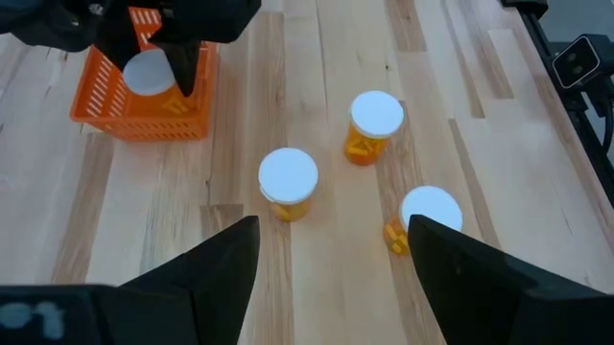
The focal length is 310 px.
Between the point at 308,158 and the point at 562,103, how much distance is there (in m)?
0.32

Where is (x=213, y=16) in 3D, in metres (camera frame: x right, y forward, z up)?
(-0.059, 0.191, 0.098)

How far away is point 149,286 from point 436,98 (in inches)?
14.09

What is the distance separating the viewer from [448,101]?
1.153 ft

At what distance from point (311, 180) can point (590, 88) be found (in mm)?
331

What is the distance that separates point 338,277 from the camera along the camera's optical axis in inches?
10.58

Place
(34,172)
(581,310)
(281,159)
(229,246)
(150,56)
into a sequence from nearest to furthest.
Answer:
(581,310) < (229,246) < (281,159) < (150,56) < (34,172)

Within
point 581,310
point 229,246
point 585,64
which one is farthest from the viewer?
point 585,64

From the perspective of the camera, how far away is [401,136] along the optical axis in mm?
330

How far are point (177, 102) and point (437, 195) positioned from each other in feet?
0.83

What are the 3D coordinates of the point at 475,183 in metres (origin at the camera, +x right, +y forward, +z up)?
(0.167, 0.310, -0.008)

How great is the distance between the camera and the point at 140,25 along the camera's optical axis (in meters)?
0.33

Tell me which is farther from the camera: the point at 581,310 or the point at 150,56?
the point at 150,56

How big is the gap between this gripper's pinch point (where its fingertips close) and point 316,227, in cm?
17.9

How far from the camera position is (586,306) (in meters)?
0.04

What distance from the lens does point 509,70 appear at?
374 mm

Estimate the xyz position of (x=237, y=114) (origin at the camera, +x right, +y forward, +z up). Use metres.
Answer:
(-0.077, 0.333, 0.065)

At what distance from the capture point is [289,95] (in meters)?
0.35

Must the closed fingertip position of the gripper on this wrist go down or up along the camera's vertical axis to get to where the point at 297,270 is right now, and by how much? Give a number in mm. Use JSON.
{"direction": "down", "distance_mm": 64}

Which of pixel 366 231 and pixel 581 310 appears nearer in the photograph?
pixel 581 310

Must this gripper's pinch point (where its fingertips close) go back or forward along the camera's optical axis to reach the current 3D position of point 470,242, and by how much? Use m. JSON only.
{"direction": "back", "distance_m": 0.028}

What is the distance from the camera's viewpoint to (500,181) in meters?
0.31

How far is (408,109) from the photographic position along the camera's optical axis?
344mm

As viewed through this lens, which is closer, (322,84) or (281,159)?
(281,159)

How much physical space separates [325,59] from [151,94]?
20.0cm

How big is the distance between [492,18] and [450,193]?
27.1 centimetres

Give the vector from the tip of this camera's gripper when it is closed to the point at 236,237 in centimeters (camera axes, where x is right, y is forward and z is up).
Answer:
(-3.0, -2.4, 0.2)
